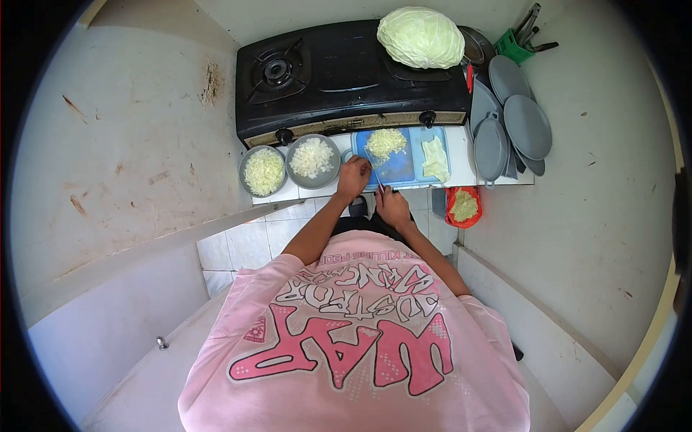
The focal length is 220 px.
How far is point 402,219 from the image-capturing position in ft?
1.924

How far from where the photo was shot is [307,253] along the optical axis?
0.429m

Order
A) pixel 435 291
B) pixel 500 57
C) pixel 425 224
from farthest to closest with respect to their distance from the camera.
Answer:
pixel 425 224
pixel 500 57
pixel 435 291

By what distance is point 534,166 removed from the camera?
559 mm

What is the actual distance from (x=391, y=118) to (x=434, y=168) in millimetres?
212

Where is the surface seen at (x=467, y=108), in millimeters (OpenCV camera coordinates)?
(358, -358, 550)

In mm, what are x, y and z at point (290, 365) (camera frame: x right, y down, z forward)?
(-62, 145, 187)

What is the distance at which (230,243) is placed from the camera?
1663 mm

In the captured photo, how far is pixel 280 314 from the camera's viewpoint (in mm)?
268

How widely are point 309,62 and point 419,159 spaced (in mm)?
455

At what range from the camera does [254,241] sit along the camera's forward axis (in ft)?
5.326

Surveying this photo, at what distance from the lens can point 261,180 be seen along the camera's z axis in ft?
2.098

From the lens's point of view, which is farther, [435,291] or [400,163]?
[400,163]

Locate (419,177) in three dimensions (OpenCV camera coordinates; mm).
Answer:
(215, -147, 668)

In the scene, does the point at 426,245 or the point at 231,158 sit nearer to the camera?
the point at 426,245

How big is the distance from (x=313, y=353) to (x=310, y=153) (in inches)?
22.17

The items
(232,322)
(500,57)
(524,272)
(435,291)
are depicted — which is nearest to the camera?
(232,322)

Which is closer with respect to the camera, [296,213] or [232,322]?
[232,322]

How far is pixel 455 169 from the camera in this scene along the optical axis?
677 mm

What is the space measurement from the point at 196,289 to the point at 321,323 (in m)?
1.977

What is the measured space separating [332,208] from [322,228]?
0.068 metres

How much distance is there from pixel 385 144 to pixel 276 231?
1.242 metres

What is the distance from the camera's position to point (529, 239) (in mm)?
665
